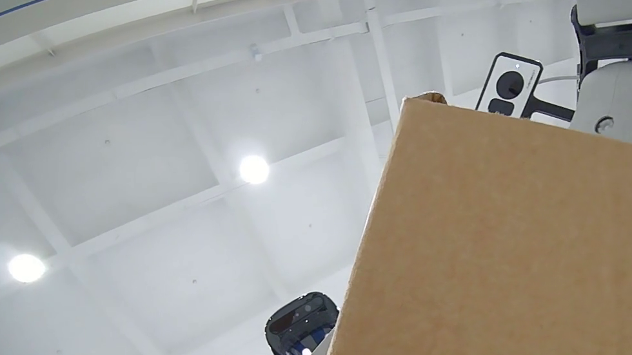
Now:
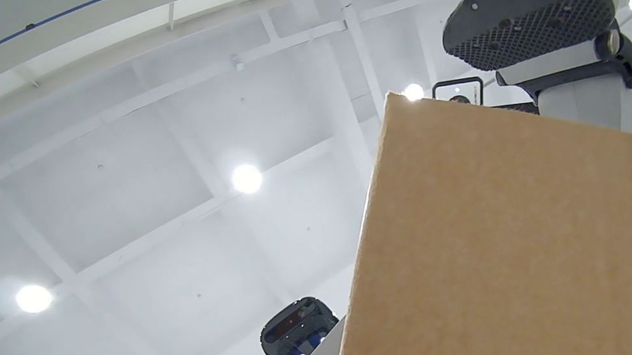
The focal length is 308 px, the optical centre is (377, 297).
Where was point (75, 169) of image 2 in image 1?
[82, 142]
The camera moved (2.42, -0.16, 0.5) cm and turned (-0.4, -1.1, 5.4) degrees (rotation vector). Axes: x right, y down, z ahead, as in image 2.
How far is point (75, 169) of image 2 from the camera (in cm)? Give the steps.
Same point in image 1: (82, 142)
Lens distortion: too large to triangulate
Depth: about 293.4 cm
